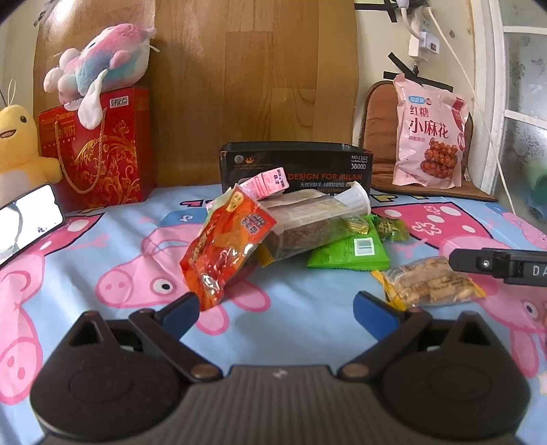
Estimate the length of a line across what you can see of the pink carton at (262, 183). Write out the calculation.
Real size ≈ 2.3 cm
Edges: (258, 173), (267, 197)
Size in pixels = sqrt((267 - 258)^2 + (197 - 173)^2) = 26 px
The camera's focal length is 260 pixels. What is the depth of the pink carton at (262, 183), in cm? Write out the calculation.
Distance = focal length * real size / size in pixels = 260 * 2.3 / 26 = 23.0 cm
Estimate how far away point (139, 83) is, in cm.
38.5
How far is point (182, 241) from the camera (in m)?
0.264
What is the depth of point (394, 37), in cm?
41.1
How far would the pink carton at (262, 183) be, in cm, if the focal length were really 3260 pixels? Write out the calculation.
Distance = focal length * real size / size in pixels = 3260 * 2.3 / 26 = 288.4 cm
